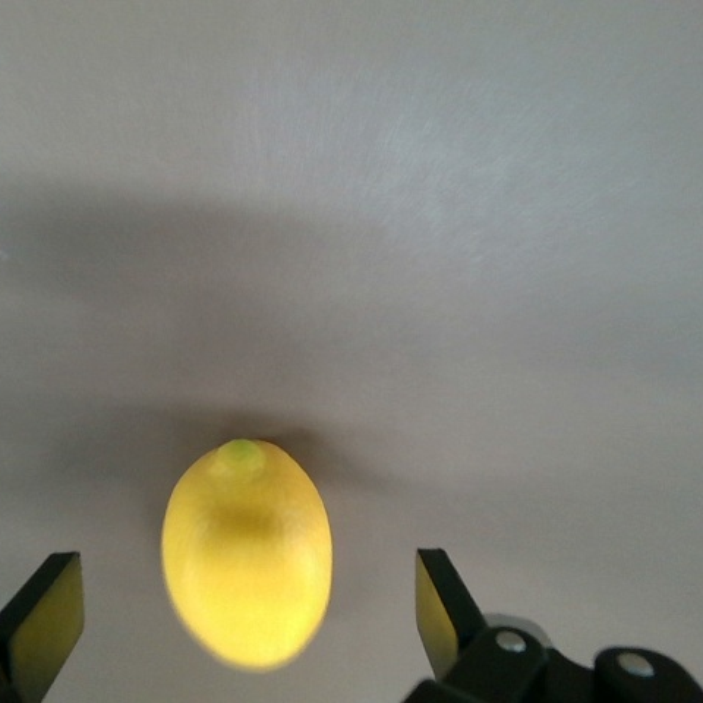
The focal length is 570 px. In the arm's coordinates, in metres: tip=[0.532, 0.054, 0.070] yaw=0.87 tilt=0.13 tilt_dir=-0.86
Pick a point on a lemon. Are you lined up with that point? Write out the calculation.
Lemon: pixel (245, 527)
Where the gripper would land: (256, 498)
Error right in the picture ≈ -0.004 m
Error up in the picture ≈ -0.007 m
Picture right, in the arm's axes = (cos(yaw), sin(yaw)) = (cos(0.87), sin(0.87)) = (0.645, 0.764)
Picture up, in the arm's axes = (-sin(yaw), cos(yaw)) = (-0.764, 0.645)
Move = error right × picture right + error up × picture up = -0.004 × (0.645, 0.764) + (-0.007) × (-0.764, 0.645) = (0.003, -0.008) m
Target = tip + move = (0.532, 0.054) + (0.003, -0.008) = (0.535, 0.046) m
Length of the move = √(0.003² + (-0.008)²) = 0.009 m
Lined up (within 0.02 m)? 0.009 < 0.02, so yes
